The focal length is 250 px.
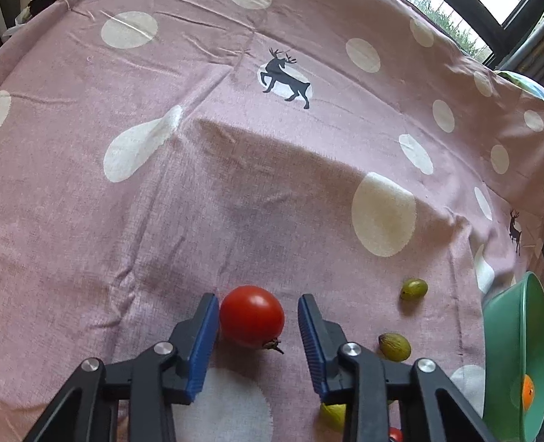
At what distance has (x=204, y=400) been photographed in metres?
0.100

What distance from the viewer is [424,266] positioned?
0.632 feet

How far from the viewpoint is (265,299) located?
11.1 centimetres

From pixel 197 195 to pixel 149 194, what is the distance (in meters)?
0.029

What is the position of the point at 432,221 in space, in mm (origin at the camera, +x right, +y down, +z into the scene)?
(146, -2, 196)

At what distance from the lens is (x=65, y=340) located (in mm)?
72

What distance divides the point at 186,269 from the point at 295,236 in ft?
0.233

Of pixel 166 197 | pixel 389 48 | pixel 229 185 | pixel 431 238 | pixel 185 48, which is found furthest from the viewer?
pixel 389 48

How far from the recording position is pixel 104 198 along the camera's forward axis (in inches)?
5.04

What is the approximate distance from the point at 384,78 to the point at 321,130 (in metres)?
0.231

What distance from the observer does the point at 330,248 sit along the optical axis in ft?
0.545

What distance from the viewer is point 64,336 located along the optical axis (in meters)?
0.073

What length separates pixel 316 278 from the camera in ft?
0.509

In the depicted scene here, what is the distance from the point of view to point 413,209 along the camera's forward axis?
0.630 ft

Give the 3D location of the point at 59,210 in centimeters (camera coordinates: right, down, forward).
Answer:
(-13.3, -0.9, 11.8)

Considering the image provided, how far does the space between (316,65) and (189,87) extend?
7.25 inches

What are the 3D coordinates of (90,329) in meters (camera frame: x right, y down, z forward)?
(-0.074, 0.043, 0.076)

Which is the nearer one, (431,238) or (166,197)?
(166,197)

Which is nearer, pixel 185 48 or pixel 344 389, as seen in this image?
pixel 344 389

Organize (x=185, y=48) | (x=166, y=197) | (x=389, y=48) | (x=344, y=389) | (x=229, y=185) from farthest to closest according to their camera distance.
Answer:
(x=389, y=48), (x=185, y=48), (x=229, y=185), (x=166, y=197), (x=344, y=389)

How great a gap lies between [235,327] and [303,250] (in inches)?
2.75

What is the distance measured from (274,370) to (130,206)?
0.378 ft

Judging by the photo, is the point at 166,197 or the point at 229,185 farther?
the point at 229,185
